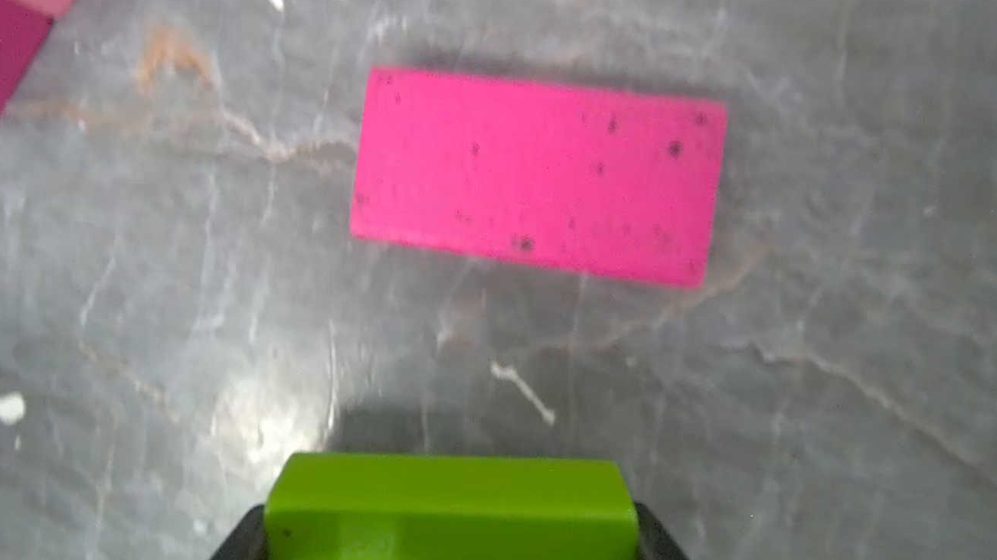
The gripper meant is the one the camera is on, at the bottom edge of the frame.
Left or right of the claw is the magenta brick?
(1) right (2) left
Answer: (1) right
how far till the fingertips are even with the magenta brick
(in metres) A rough figure will do.
Answer: 0.02 metres
The green block is how far from the camera?
(1) 0.08 metres (2) 0.02 metres (3) 0.03 metres (4) 0.05 metres
Answer: (1) 0.08 metres
From the end effector's own viewpoint, up or down to point at the magenta brick?
(1) down (2) up
Answer: (2) up
